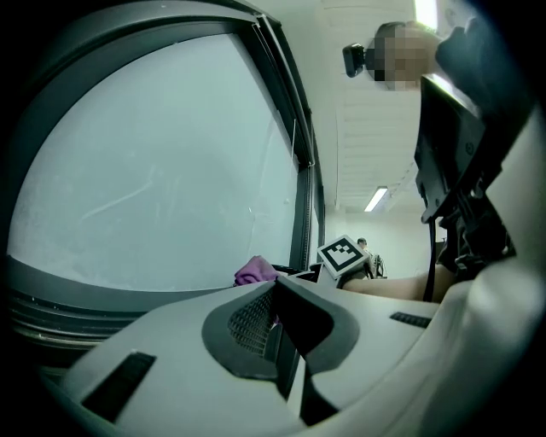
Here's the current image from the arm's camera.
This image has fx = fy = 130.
Give me the depth of the spot at pixel (x=388, y=249). A rough figure will do. Say it as you would aloud. Answer: three hundred three centimetres
Say the depth of the spot at pixel (x=198, y=174). A rough figure will do. Say it as you would aloud. Answer: nineteen centimetres
Taking the spot at pixel (x=166, y=139) as the reference, how far behind it is the spot at pixel (x=383, y=201) in depth? A rough figure will do. Say it as you would aloud. Answer: two hundred eighty-six centimetres
The spot at pixel (x=269, y=261) nearer to the lens than the spot at pixel (x=383, y=152)? Answer: yes
What's the range from the camera to the spot at pixel (x=388, y=270)? A rough figure will do. Say it as you would aloud. Answer: two hundred eighty-five centimetres
In the actual world, the spot at pixel (x=388, y=270) is how far from the spot at pixel (x=383, y=152)? A rough figure will do. Say it as you would aloud. Answer: three hundred twenty centimetres
